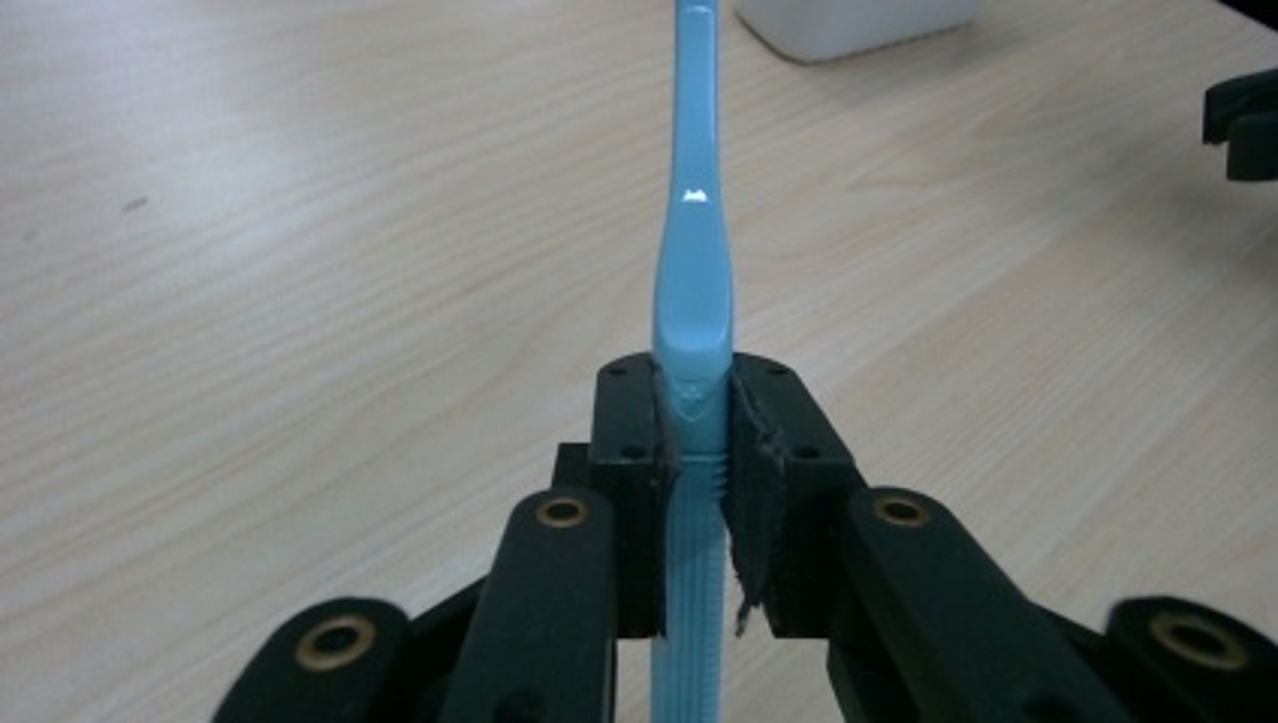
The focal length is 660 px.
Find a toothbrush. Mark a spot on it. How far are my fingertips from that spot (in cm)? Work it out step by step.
Where the fingertips would meet: pixel (694, 405), depth ~ 11.4 cm
Toothbrush: pixel (694, 266), depth ~ 8.8 cm
Forward = object depth - fingertip depth = 8.8 - 11.4 = -2.6 cm
Right of the fingertips ~ -0.2 cm
Down from the fingertips ~ -2.0 cm
Distance = sqrt(forward**2 + right**2 + down**2) = sqrt((-2.6)**2 + (-0.2)**2 + (-2.0)**2) = 3.3 cm
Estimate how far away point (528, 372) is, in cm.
21.9
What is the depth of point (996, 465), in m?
0.220
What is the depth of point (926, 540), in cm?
6.1
